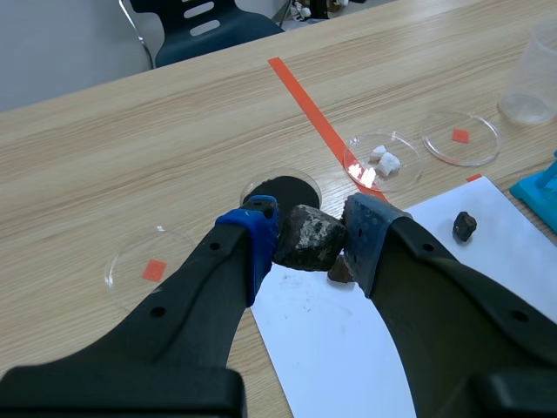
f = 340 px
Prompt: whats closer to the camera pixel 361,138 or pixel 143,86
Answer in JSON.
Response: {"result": "pixel 361,138"}

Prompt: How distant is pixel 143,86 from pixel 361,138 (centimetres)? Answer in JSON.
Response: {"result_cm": 32.7}

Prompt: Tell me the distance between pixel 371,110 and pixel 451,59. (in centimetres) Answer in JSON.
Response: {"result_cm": 17.2}

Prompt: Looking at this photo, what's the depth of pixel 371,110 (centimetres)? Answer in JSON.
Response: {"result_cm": 44.9}

